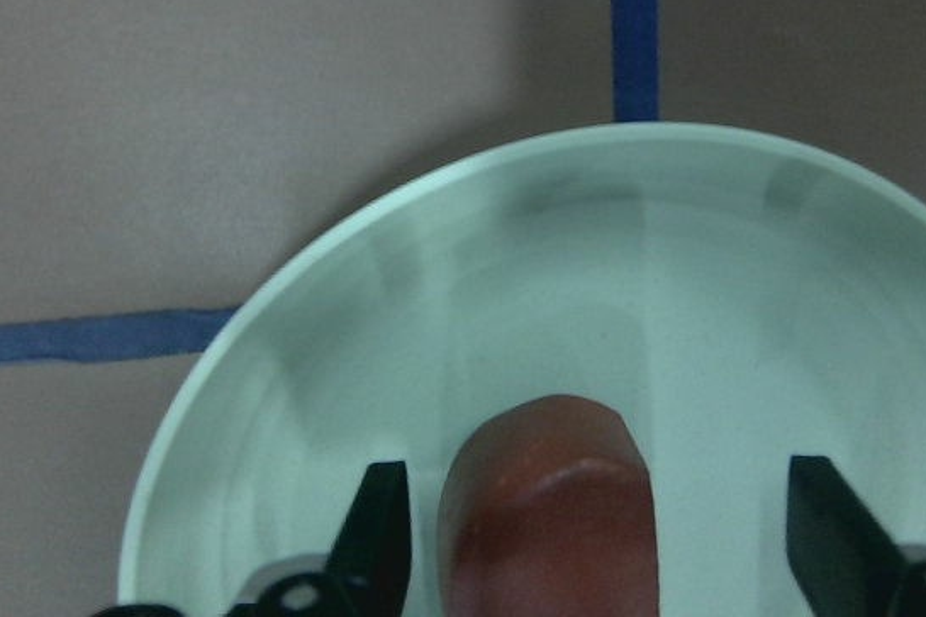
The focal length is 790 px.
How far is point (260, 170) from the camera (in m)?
0.159
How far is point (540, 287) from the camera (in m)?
0.168
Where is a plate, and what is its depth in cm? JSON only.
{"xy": [748, 297], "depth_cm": 17.5}
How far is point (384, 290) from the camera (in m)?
0.158
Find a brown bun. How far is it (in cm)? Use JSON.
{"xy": [550, 517], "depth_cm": 14.0}
